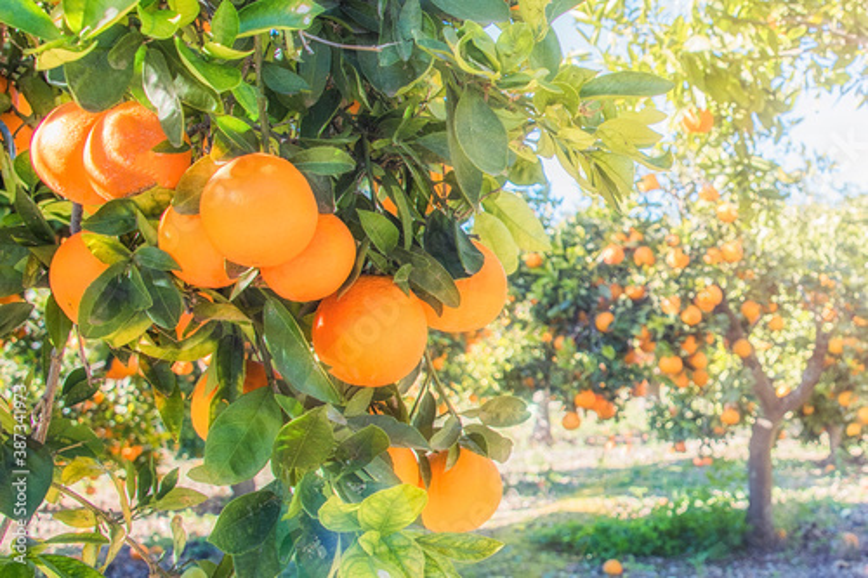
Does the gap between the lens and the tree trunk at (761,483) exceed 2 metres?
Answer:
Yep
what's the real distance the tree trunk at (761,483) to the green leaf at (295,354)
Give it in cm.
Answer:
445.2
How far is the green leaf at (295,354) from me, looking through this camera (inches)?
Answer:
28.5
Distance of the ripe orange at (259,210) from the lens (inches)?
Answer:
27.2
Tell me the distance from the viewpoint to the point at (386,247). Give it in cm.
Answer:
77.8
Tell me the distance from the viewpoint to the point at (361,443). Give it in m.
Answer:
0.709
